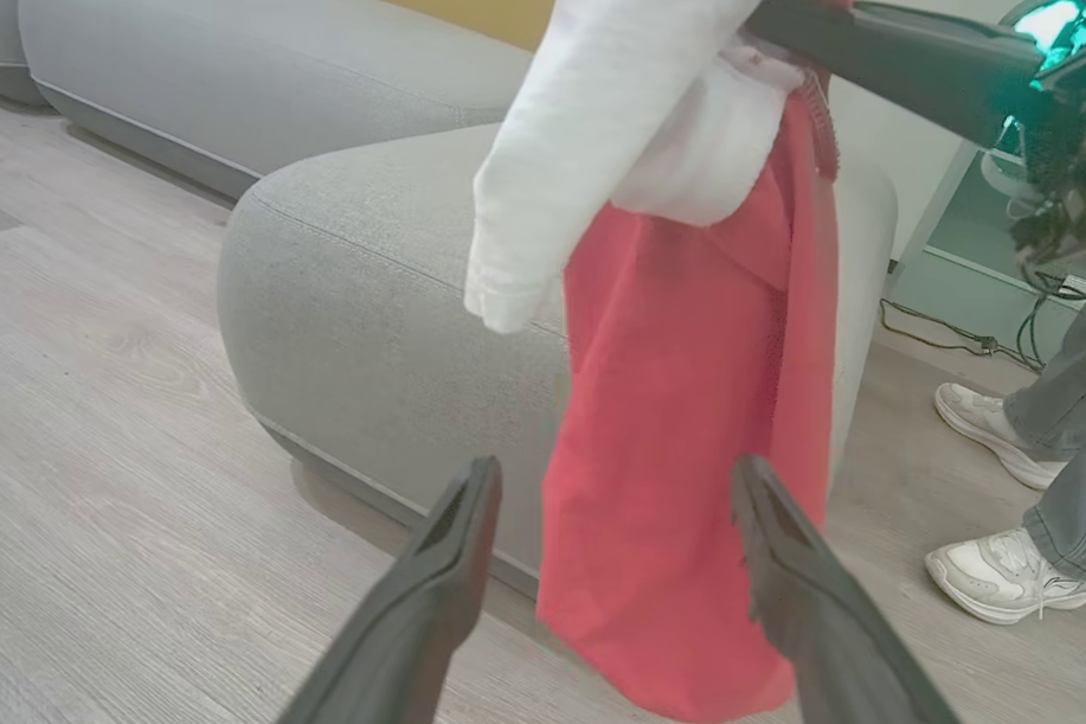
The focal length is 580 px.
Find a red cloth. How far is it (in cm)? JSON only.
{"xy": [701, 303], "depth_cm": 20.4}
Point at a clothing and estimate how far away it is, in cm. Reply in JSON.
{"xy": [643, 116], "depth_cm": 15.5}
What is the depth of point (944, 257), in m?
1.495
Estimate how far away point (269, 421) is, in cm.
57.8
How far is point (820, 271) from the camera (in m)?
0.184
